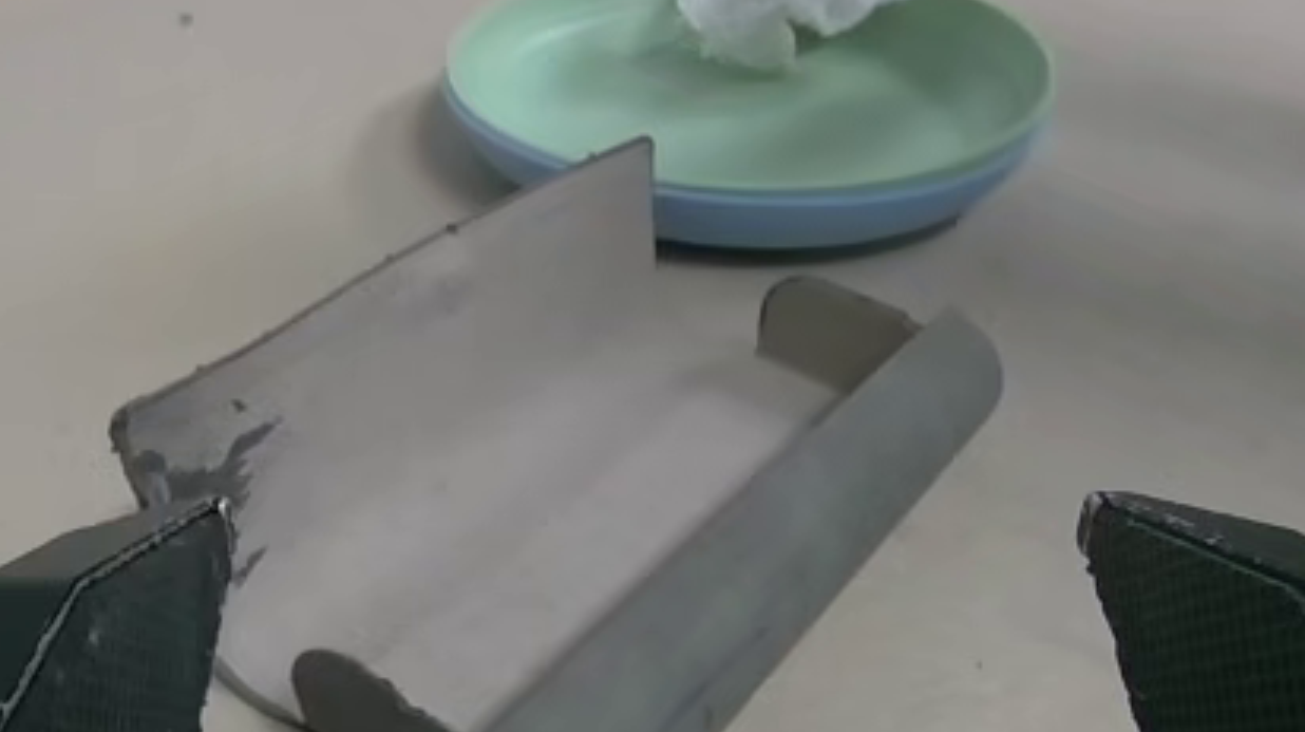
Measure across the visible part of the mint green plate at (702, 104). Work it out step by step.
True span ~ 17.9 cm
Edge pixels: (447, 80), (1033, 135)
Apparent span = sqrt((1033 - 447)**2 + (135 - 80)**2) = 589 px
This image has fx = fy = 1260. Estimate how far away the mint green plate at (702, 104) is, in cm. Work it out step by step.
Depth = focal length * true span / apparent span = 1260 * 17.9 / 589 = 38.3 cm
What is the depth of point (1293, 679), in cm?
7.4
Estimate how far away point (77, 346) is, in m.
0.32
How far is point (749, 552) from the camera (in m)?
0.22
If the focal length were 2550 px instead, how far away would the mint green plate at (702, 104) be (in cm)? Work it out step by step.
Depth = focal length * true span / apparent span = 2550 * 17.9 / 589 = 77.5 cm
